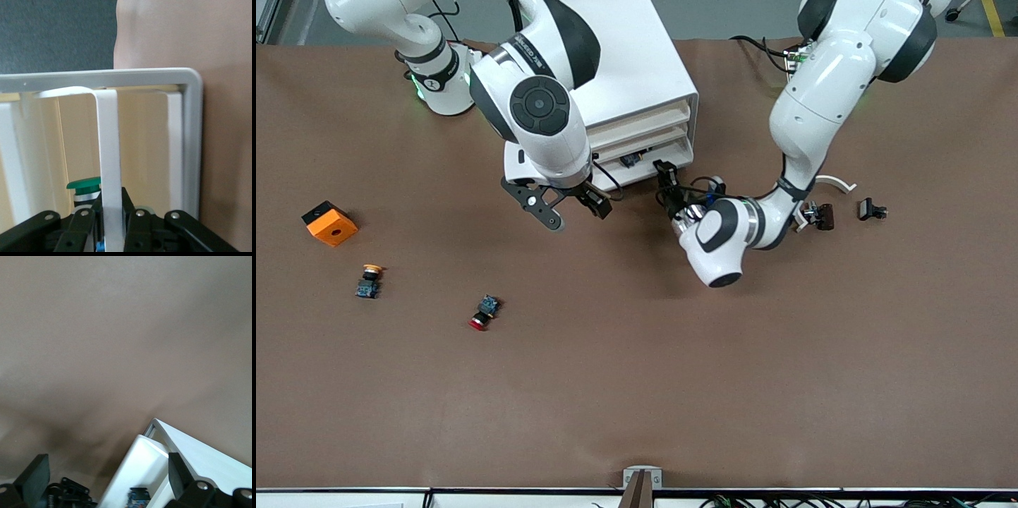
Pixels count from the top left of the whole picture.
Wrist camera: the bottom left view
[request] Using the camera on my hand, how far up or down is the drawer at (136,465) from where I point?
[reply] 11.2 centimeters down
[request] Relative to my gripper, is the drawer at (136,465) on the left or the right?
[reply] right
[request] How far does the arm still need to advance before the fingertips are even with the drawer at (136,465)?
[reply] about 18.9 centimeters
